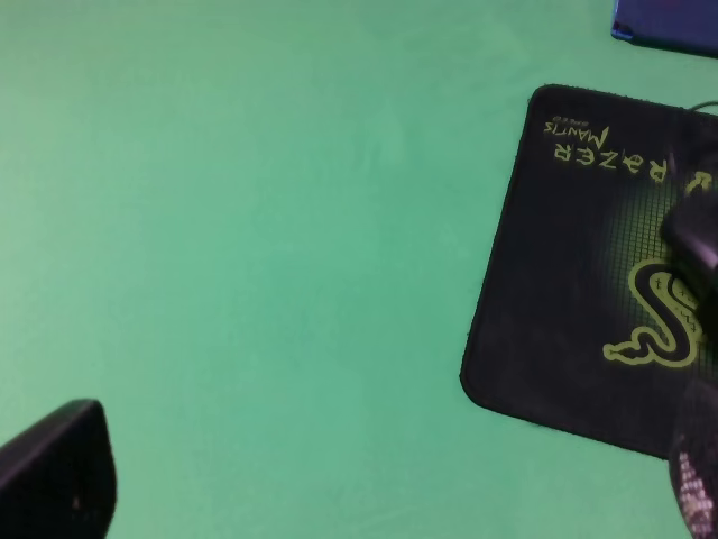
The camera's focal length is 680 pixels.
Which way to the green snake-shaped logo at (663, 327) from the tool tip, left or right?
Relative to my fingers, the green snake-shaped logo at (663, 327) is on my right.
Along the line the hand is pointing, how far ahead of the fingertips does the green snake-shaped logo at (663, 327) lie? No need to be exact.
Only counting the approach direction, the green snake-shaped logo at (663, 327) is forward of the fingertip plane by 24 centimetres.
